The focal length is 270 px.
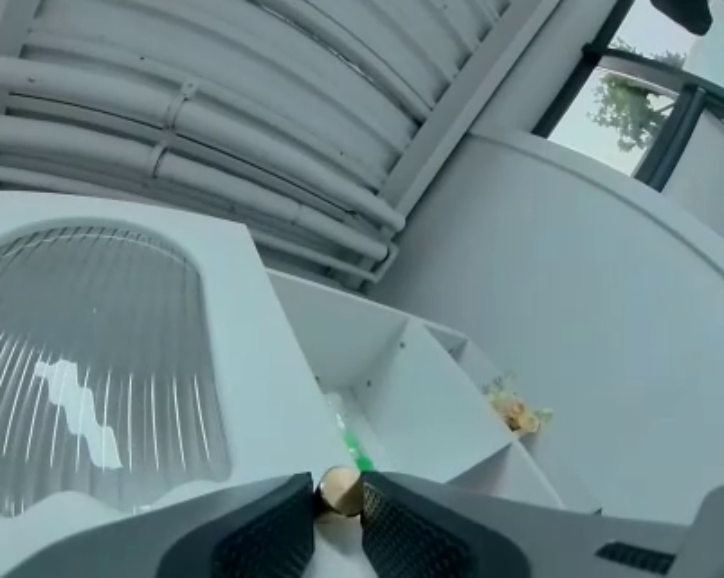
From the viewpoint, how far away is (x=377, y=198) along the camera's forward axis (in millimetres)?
1137

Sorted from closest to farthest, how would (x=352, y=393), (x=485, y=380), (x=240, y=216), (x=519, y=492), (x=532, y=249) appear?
1. (x=519, y=492)
2. (x=352, y=393)
3. (x=485, y=380)
4. (x=240, y=216)
5. (x=532, y=249)

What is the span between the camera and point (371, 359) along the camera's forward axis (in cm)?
60.3

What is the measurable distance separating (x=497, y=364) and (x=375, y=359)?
0.637 meters

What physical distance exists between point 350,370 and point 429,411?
19.4cm

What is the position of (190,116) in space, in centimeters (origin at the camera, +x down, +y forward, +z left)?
(-51.9, 64.8, 46.5)

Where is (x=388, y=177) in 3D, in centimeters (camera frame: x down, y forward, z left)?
(-63.2, 154.1, -15.2)

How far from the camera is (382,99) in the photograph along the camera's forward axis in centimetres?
131.5

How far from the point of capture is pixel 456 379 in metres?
0.495

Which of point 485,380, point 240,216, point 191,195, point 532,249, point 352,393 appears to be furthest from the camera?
point 532,249

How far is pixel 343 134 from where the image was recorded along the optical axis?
4.334 ft

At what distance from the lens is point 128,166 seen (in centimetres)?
62.5

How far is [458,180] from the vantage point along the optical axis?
1347mm

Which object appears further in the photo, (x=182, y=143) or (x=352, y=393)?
(x=182, y=143)

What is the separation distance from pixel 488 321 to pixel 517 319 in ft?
0.378

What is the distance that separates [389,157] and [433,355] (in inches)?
51.34

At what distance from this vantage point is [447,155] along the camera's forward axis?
1406 millimetres

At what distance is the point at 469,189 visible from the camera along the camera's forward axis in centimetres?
129.3

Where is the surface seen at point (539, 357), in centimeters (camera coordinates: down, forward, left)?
(22.3, 89.3, -64.9)

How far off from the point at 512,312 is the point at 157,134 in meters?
1.362

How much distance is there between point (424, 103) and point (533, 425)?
157.9 centimetres

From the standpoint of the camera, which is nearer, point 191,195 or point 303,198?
point 191,195

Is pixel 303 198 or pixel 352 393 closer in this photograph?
pixel 352 393
